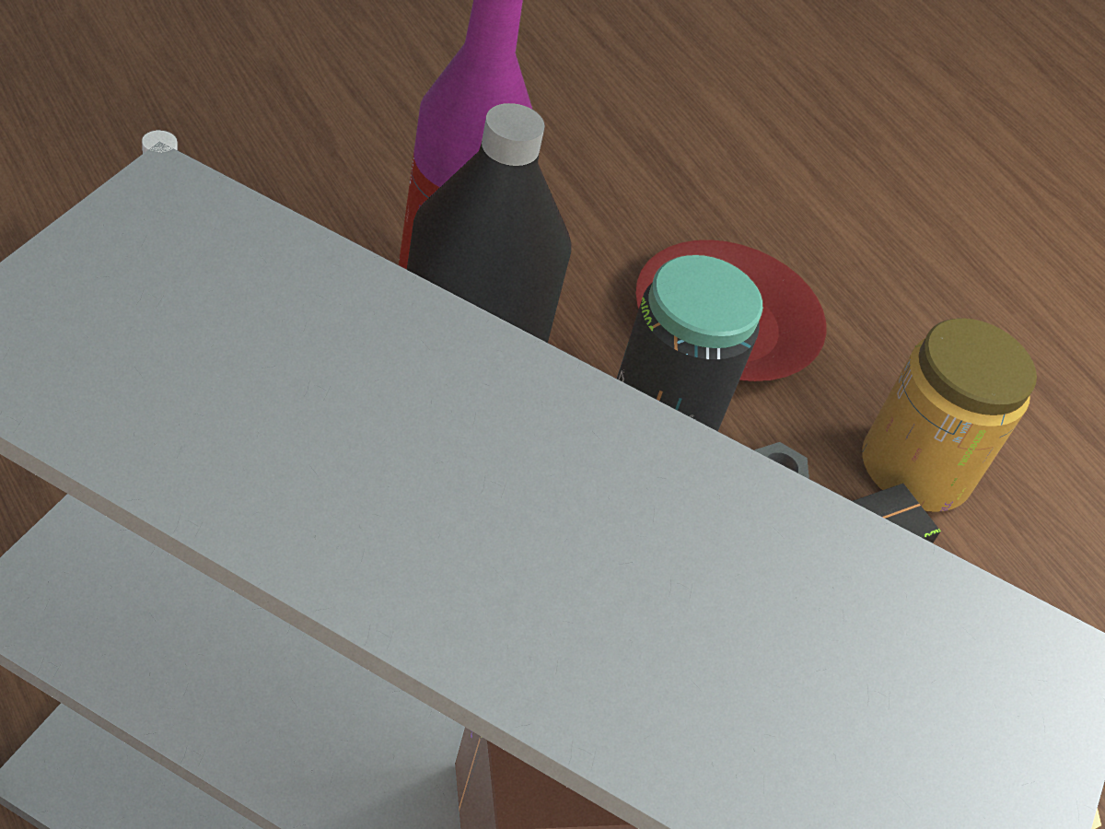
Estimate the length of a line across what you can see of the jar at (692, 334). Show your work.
Physical size ≈ 7.5 cm
Endpoints: (638, 311), (747, 357)
Apparent size = √((747 − 638)² + (357 − 311)²) = 118 px
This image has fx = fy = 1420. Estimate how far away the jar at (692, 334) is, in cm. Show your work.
Depth = focal length × physical size ÷ apparent size = 1420 × 7.5 ÷ 118 = 90.3 cm
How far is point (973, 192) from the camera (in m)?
1.276
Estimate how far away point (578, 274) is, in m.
1.112
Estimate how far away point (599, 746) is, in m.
0.457
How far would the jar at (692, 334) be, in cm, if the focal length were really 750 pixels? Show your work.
Depth = focal length × physical size ÷ apparent size = 750 × 7.5 ÷ 118 = 47.7 cm
